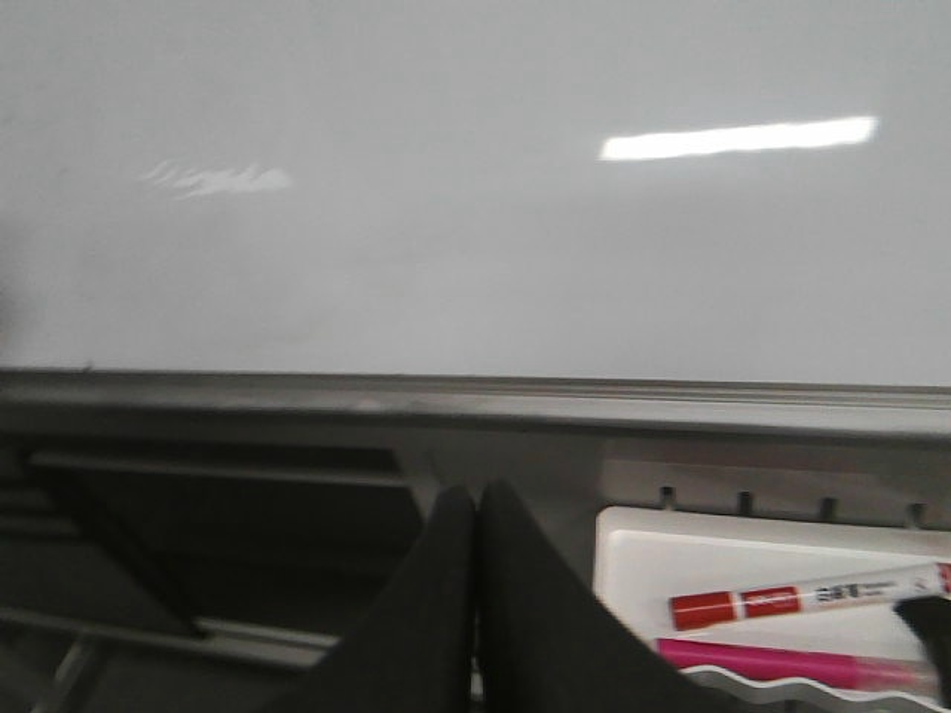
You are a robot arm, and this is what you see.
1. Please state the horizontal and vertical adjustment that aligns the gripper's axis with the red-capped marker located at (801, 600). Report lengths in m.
right: 0.167 m, then down: 0.187 m
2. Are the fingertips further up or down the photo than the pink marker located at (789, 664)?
up
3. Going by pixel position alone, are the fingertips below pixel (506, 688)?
no
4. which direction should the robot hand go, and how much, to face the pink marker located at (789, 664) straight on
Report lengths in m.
right: 0.152 m, then down: 0.202 m
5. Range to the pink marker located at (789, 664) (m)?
0.358 m
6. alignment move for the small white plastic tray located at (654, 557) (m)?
right: 0.101 m, then down: 0.189 m
